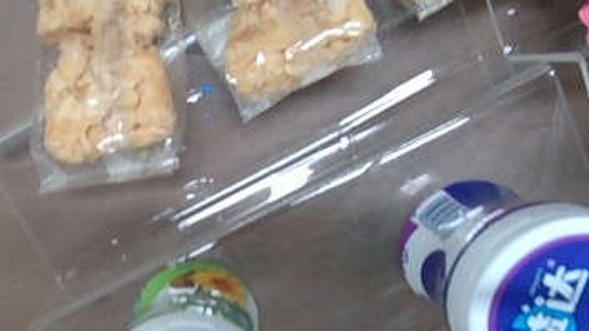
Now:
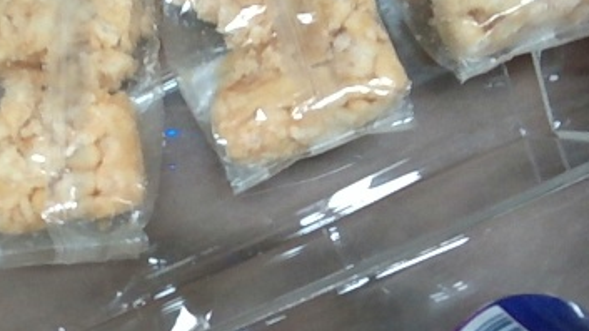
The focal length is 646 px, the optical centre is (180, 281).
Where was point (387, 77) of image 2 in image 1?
[358, 21]
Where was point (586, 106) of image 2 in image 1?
[539, 33]
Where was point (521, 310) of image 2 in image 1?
[459, 191]
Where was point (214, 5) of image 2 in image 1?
out of view
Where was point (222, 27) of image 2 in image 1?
out of view
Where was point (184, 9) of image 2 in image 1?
out of view
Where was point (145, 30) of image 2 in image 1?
out of view
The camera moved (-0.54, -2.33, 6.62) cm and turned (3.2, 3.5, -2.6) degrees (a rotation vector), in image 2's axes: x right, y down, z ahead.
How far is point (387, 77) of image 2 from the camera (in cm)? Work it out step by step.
Match in image 1: (358, 21)
Lens distortion: small
With the camera's turn undone = (358, 21) rotated by (-3.2, -3.5, 2.6) degrees = (323, 73)
Shift in x = 323 - 387 = -64 px
Pixels from centre = 323 - 180 = 143 px
Depth = (focal length * move right - pixels from centre * move ahead) / shift = (646 * (-0.54) - 143 * 6.62) / (-64) = (-348.84 - 946.66) / (-64) = -1295.5 / (-64) = 20.2 cm
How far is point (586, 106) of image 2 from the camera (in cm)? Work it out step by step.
Match in image 1: (539, 33)
Lens distortion: small
With the camera's turn undone = (539, 33) rotated by (-3.2, -3.5, 2.6) degrees = (492, 95)
Shift in x = 492 - 586 = -94 px
Pixels from centre = 492 - 180 = 312 px
Depth = (focal length * move right - pixels from centre * move ahead) / shift = (646 * (-0.54) - 312 * 6.62) / (-94) = (-348.84 - 2065.44) / (-94) = -2414.28 / (-94) = 25.7 cm
